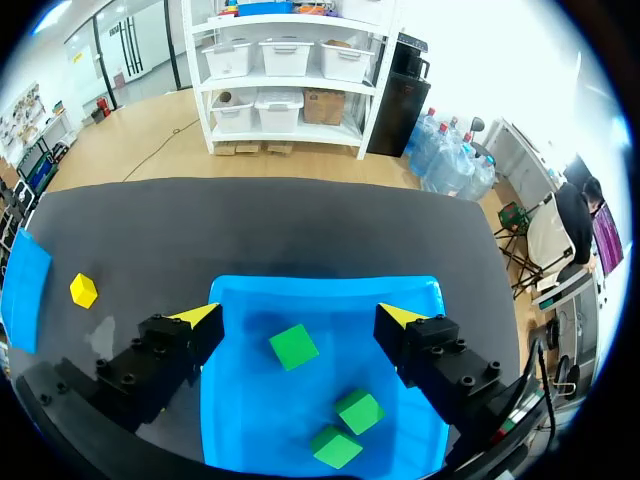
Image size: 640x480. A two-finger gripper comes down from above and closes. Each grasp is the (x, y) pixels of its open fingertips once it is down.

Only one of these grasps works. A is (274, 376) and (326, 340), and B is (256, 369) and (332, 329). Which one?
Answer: A

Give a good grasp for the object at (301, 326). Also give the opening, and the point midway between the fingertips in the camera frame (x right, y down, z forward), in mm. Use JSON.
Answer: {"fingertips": [[265, 357], [321, 336]], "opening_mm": 53, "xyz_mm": [-12, 99, 164]}

